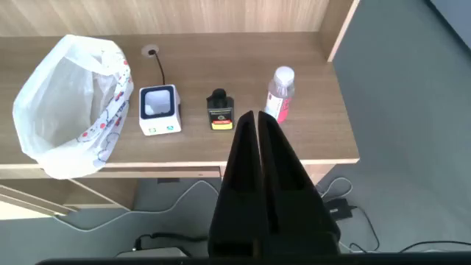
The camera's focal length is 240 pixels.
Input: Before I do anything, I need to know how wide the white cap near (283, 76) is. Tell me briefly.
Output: That'd be about 3.6 cm.
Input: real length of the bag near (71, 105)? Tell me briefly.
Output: Looks like 33.8 cm.
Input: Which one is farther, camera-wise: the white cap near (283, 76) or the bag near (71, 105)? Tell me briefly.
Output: My answer is the bag.
